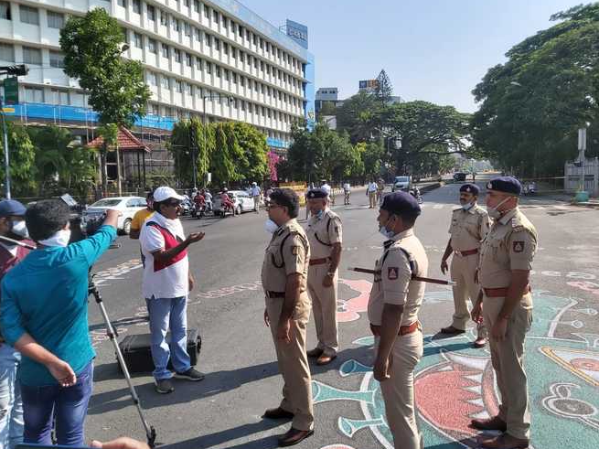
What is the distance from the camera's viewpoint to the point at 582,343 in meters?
5.54

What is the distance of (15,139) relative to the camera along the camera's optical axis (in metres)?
21.9

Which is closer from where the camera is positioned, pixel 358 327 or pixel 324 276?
pixel 324 276

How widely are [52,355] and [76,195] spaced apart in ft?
81.8

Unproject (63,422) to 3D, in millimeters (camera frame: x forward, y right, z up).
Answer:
(2717, -1351, -1137)

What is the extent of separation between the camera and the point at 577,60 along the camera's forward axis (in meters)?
37.0

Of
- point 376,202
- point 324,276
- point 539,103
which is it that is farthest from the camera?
point 539,103

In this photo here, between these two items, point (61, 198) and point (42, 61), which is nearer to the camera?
point (61, 198)

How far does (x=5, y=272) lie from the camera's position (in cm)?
298

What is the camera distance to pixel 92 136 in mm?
35889

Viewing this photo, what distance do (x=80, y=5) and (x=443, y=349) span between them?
4003 cm

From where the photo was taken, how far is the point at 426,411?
4040mm

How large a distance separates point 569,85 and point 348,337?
126 ft

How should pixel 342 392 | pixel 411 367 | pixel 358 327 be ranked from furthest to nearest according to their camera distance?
pixel 358 327 > pixel 342 392 > pixel 411 367

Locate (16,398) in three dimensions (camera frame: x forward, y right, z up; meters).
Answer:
(2.99, -1.79, -1.10)

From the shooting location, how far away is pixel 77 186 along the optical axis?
2531cm

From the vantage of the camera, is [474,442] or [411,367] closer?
[411,367]

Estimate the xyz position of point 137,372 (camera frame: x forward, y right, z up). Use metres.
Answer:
(4.96, -1.69, -1.55)

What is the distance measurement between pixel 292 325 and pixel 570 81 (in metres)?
40.3

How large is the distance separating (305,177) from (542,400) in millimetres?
47438

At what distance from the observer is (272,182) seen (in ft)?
159

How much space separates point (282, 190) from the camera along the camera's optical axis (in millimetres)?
3817

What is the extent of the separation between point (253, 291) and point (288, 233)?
504cm
